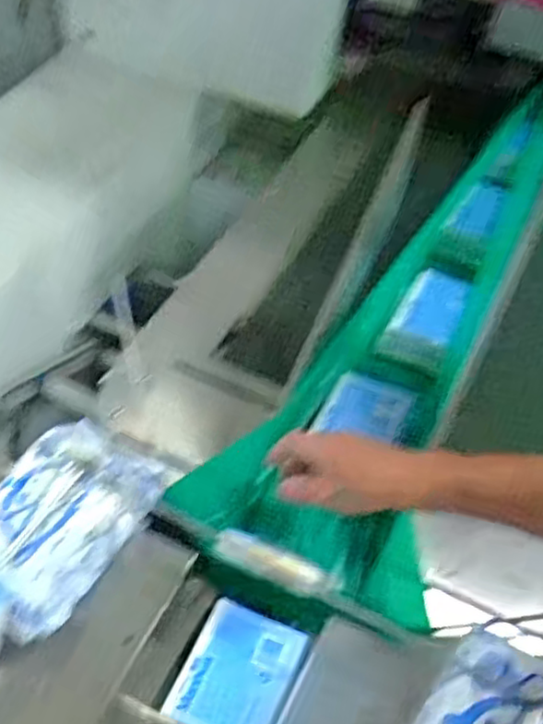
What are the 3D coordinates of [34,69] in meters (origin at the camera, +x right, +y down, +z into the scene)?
(-0.467, -0.555, 1.440)

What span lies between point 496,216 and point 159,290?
0.529 metres

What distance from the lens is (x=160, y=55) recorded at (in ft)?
4.658

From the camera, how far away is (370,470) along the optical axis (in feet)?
1.907

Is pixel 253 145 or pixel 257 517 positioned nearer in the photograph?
pixel 257 517

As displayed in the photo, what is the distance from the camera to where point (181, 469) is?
2.536 feet

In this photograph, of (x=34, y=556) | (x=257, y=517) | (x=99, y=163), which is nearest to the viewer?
(x=34, y=556)

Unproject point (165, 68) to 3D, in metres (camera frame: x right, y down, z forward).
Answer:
(-0.210, -0.546, 1.440)

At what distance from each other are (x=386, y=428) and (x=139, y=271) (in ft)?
1.869

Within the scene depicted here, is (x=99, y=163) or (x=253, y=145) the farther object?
(x=99, y=163)

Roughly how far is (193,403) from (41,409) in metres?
0.347

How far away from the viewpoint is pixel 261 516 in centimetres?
70.9

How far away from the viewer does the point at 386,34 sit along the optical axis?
51.75 inches

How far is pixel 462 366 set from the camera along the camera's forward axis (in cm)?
88.8

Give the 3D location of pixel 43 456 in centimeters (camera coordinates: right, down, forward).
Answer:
(-21.1, 8.9, 62.5)

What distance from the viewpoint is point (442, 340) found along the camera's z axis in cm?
87.1

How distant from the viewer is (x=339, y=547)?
705 mm

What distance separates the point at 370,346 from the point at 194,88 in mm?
829

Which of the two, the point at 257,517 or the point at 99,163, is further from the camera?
the point at 99,163

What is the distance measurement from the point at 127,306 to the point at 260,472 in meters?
0.564

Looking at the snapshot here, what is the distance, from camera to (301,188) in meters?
1.315

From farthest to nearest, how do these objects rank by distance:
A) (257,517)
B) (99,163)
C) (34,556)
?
(99,163) → (257,517) → (34,556)

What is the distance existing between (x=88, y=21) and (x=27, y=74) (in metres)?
0.178
